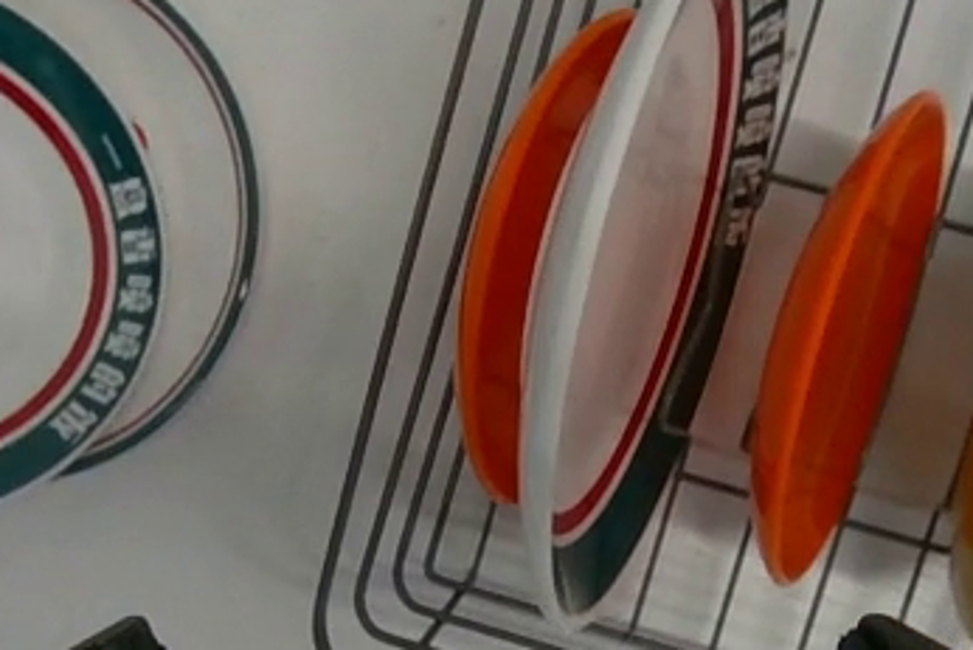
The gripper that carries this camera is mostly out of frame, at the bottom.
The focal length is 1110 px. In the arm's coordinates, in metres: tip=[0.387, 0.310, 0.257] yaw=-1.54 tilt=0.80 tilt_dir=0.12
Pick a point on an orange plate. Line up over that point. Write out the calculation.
Orange plate: pixel (901, 156)
Where the gripper would land: (543, 546)
Offset right in the image ≈ 0.094 m
Offset up in the image ≈ 0.100 m
Image right, in the arm's axes = (cos(yaw), sin(yaw)) = (cos(-1.54), sin(-1.54)) = (0.031, -1.000)
Image up, in the arm's axes = (-sin(yaw), cos(yaw)) = (1.000, 0.031)
Move = offset right · image right + offset up · image up = 0.094 · (0.031, -1.000) + 0.100 · (1.000, 0.031) = (0.103, -0.091) m
Target = tip + move = (0.387, 0.310) + (0.103, -0.091) = (0.490, 0.219) m
Distance to move = √(0.103² + (-0.091)²) = 0.137 m
Lined up already (within 0.02 m)? 0.137 ≥ 0.02, so no
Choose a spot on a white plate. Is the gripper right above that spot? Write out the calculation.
White plate: pixel (133, 37)
Where the gripper would land: (543, 546)
Offset right in the image ≈ -0.162 m
Offset up in the image ≈ 0.174 m
Image right, in the arm's axes = (cos(yaw), sin(yaw)) = (cos(-1.54), sin(-1.54)) = (0.031, -1.000)
Image up, in the arm's axes = (-sin(yaw), cos(yaw)) = (1.000, 0.031)
Move = offset right · image right + offset up · image up = -0.162 · (0.031, -1.000) + 0.174 · (1.000, 0.031) = (0.169, 0.167) m
Target = tip + move = (0.387, 0.310) + (0.169, 0.167) = (0.556, 0.477) m
Distance to move = √(0.169² + 0.167²) = 0.238 m
Lined up (within 0.02 m)? 0.238 ≥ 0.02, so no
